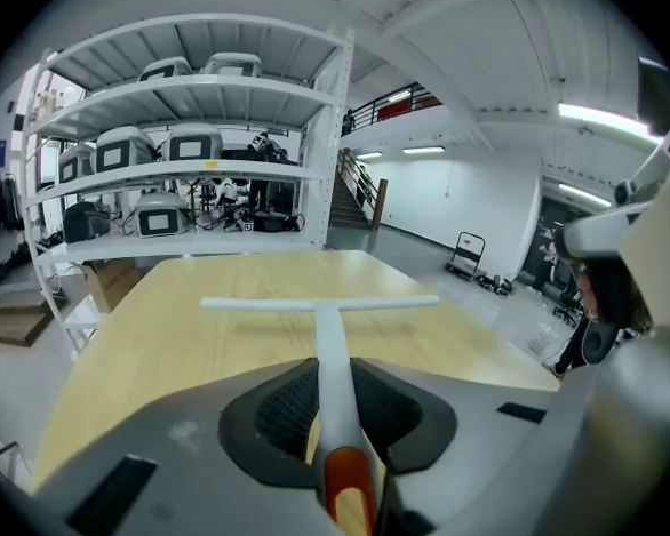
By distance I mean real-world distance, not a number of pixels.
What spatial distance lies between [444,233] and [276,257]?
4030 mm

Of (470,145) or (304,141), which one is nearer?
(304,141)

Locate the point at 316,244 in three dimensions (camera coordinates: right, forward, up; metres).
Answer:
(-0.111, 1.012, 0.143)

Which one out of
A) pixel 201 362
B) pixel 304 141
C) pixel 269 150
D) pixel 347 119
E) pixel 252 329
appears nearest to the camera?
pixel 201 362

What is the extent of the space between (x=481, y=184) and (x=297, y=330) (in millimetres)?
4217

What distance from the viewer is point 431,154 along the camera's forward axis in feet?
11.240

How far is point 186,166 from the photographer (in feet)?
1.805

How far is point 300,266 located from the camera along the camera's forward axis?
0.390 m

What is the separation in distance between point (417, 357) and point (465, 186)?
420.6cm

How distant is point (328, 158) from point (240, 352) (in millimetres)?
952

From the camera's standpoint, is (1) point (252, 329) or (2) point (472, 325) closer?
(1) point (252, 329)

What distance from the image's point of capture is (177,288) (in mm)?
236

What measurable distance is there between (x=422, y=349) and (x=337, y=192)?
4.183m

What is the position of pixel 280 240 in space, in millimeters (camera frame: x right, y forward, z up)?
(-317, 980, 163)

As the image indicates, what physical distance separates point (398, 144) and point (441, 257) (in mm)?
3227

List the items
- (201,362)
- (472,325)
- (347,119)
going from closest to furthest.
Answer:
(201,362) < (472,325) < (347,119)

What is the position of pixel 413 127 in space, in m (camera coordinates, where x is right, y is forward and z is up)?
(1.606, 2.835, 2.892)

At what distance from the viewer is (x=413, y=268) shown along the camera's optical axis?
222.7cm

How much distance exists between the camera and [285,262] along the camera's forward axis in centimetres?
40.5

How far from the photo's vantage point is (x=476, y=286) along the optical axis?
2.100m

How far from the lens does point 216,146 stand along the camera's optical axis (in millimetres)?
704

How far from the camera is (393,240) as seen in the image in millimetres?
3277

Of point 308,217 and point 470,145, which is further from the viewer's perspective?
point 470,145
